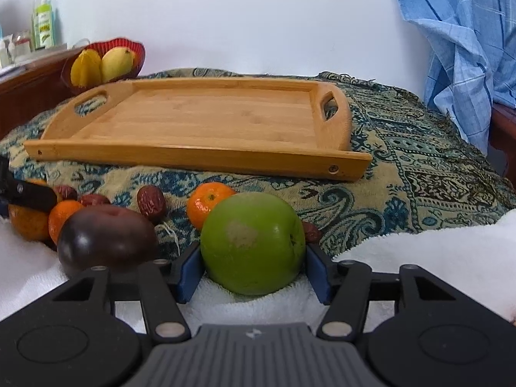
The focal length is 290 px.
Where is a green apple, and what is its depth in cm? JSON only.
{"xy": [254, 243], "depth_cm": 12.0}
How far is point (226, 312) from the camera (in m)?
0.127
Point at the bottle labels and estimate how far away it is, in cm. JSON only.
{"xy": [43, 25], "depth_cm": 59.2}
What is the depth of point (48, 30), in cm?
61.1
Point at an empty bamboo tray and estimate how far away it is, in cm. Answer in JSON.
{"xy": [197, 160], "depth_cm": 24.4}
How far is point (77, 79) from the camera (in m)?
0.516
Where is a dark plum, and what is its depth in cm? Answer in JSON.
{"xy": [104, 238], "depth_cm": 14.1}
